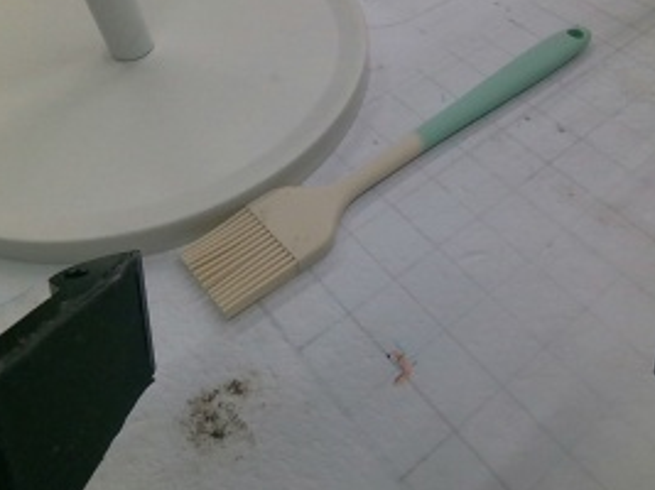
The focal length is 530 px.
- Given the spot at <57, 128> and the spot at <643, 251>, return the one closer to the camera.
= spot at <643, 251>
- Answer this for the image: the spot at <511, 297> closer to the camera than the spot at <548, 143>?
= yes
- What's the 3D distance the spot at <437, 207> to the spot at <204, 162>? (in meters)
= 0.086
